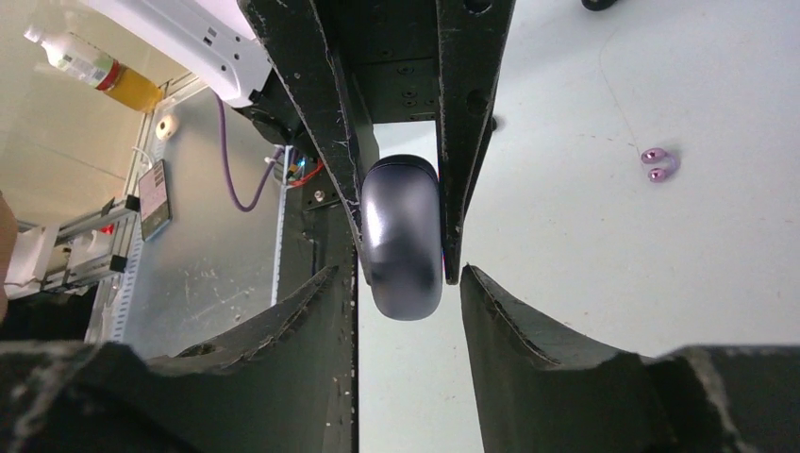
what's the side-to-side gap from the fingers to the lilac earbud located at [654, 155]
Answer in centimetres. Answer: 22.2 centimetres right
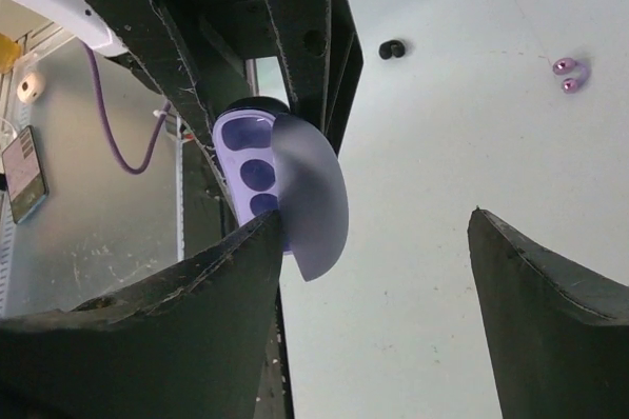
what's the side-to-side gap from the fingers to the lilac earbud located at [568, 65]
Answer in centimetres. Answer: 16.2 centimetres right
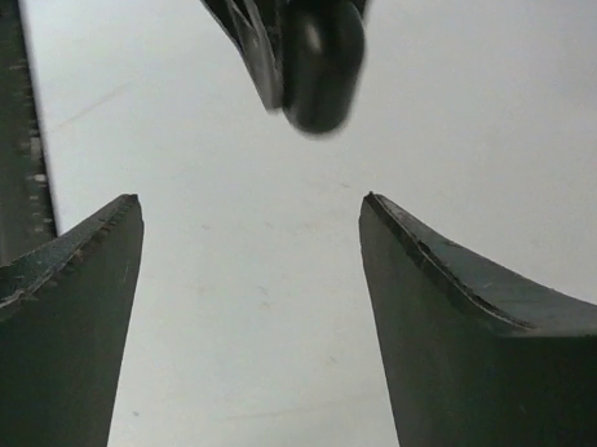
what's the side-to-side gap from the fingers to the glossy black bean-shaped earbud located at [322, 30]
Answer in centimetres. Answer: 2.3 centimetres right
